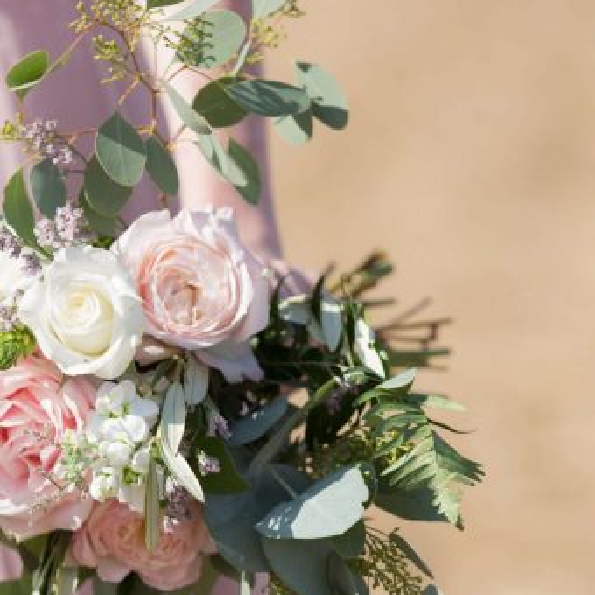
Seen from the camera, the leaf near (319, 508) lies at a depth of 134.6 cm.
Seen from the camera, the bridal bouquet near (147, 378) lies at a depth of 136.7 cm.
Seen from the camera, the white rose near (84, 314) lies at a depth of 133.4 cm.
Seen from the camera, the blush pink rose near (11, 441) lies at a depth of 135.8 cm.
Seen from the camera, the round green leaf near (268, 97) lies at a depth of 140.8 cm.
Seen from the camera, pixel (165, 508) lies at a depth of 135.6 cm.
